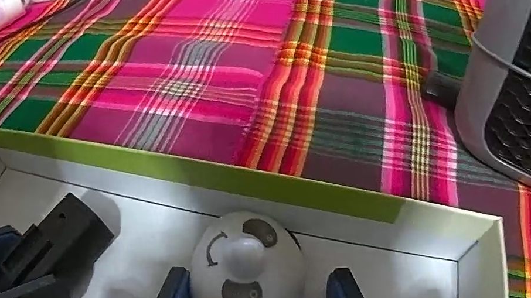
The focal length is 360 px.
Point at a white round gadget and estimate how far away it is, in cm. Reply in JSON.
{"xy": [247, 265], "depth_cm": 11.1}
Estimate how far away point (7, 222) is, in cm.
15.0
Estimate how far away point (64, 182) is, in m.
0.161
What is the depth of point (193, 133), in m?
0.177
